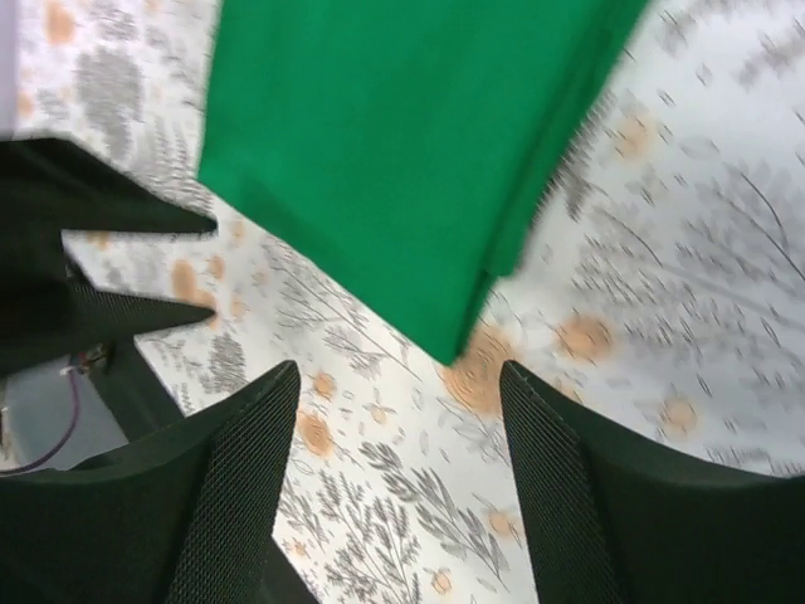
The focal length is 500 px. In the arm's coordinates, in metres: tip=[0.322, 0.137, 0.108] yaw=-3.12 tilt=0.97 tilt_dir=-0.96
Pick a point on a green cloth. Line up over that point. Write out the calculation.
Green cloth: pixel (390, 135)
Going straight down, the gripper lands at: (533, 330)
Gap right in the image: about -0.063 m
Gap up in the image: about 0.090 m
Image right, in the arm's axes = (cos(yaw), sin(yaw)) = (cos(-3.12), sin(-3.12)) = (-1.000, -0.022)
Image up, in the arm's axes = (-sin(yaw), cos(yaw)) = (0.022, -1.000)
Move = gap right * image right + gap up * image up = -0.063 * (-1.000, -0.022) + 0.090 * (0.022, -1.000) = (0.065, -0.089) m
Target = tip + move = (0.322, 0.137) + (0.065, -0.089) = (0.387, 0.048) m
Length of the move = sqrt(0.065^2 + (-0.089)^2) = 0.110 m
Already lined up (within 0.02 m)? 0.110 >= 0.02, so no
